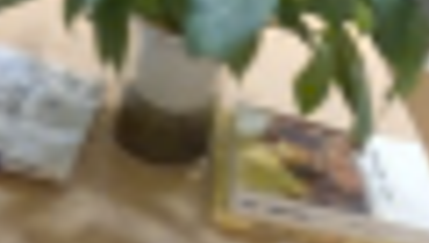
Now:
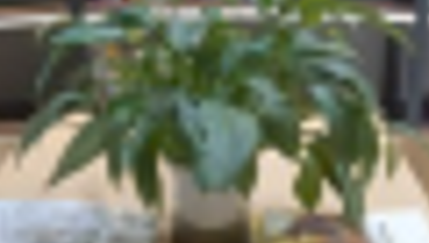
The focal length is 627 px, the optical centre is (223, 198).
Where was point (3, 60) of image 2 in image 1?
out of view
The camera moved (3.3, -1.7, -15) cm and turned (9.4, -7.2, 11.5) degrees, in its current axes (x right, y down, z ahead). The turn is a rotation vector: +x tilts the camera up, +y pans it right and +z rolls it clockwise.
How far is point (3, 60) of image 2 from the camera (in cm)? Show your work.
Match in image 1: out of view, so can't triangulate
Estimated depth ≈ 220.5 cm
